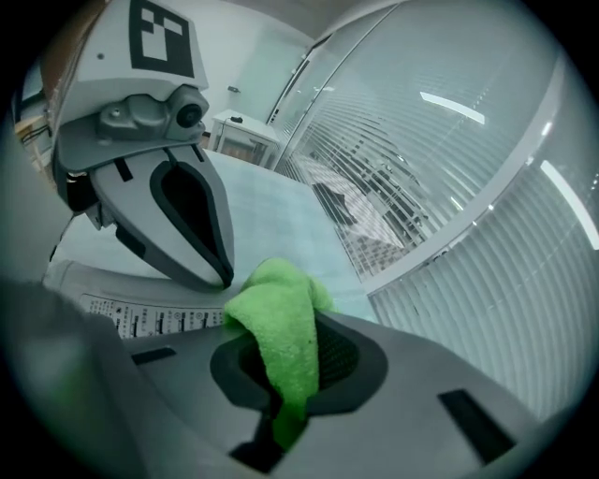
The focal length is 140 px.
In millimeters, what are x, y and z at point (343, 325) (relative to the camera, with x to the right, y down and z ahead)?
(26, 52, 77)

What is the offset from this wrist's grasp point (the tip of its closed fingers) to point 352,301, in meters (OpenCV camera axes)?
(0.118, 0.083, 0.182)

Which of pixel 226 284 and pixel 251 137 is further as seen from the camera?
pixel 251 137

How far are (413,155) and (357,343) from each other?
1.452ft

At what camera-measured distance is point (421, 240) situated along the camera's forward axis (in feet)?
0.831

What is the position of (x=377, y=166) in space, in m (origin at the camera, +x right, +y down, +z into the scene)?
(0.234, -0.228, 0.378)

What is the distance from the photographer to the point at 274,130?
1.406 m

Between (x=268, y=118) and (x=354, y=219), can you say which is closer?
(x=354, y=219)

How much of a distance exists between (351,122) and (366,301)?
2.242 ft

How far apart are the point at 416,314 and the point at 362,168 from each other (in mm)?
450

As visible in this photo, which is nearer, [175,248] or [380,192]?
[175,248]

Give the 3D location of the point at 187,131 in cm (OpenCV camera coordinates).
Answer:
(-7.8, -7.5, 6.7)

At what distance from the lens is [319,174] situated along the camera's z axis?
63.8 centimetres

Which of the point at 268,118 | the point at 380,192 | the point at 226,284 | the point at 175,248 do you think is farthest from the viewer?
the point at 268,118

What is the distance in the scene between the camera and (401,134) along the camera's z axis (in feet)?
1.004

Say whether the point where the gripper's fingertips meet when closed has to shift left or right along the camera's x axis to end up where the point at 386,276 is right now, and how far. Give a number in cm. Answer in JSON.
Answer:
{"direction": "right", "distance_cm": 20.4}

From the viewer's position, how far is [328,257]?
1.123 feet

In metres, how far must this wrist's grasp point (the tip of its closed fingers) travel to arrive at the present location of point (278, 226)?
0.232

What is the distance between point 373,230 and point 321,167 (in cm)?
42.8

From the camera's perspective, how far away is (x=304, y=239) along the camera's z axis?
1.123 feet

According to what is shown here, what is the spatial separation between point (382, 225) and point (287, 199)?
28.0cm

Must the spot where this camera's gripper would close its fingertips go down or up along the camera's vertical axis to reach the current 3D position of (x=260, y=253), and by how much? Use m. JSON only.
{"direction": "up", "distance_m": 0.029}

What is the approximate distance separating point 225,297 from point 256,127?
1.581 m

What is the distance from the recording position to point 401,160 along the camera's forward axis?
1.028 ft

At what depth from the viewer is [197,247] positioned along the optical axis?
7.5cm

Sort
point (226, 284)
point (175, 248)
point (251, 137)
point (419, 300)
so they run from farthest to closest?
point (251, 137) > point (419, 300) > point (226, 284) > point (175, 248)

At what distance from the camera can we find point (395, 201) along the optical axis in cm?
32.3
